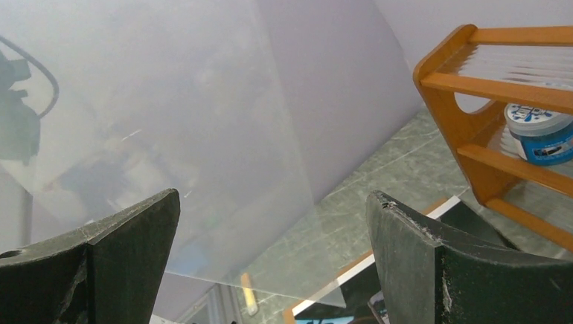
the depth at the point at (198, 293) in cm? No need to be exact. ~89 cm
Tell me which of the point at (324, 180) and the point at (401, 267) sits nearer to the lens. The point at (401, 267)
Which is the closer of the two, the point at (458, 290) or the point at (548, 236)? The point at (458, 290)
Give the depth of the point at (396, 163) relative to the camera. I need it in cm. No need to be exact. ~79 cm
